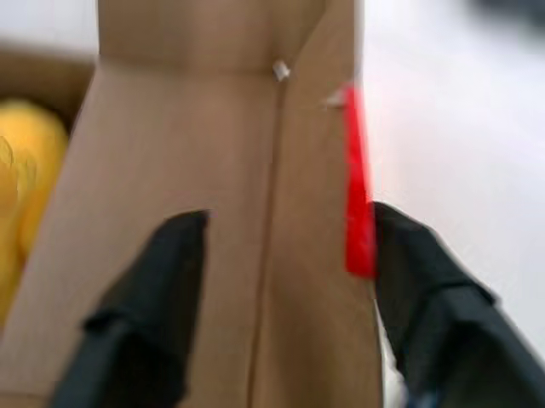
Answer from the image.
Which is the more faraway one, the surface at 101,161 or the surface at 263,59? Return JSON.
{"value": "surface at 263,59"}
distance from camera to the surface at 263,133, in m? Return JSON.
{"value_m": 0.194}
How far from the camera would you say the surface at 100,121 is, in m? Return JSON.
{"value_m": 0.185}
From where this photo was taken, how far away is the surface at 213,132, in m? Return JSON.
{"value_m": 0.191}
